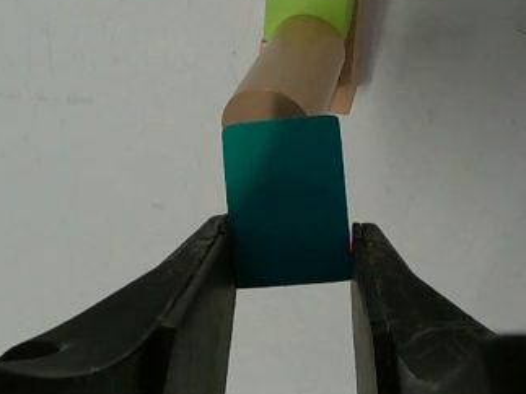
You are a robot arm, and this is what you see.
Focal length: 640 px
How wide must the gripper open to fit around the teal block at column 285, row 165, in centimeters? Answer: Roughly 2.6 centimetres
In the real world, how long is the teal block at column 285, row 165, in centimeters? Answer: Roughly 3.6 centimetres
Figure out whether the tan cylinder at column 292, row 77 or the teal block at column 285, row 165 is nearer the camera. Answer: The teal block
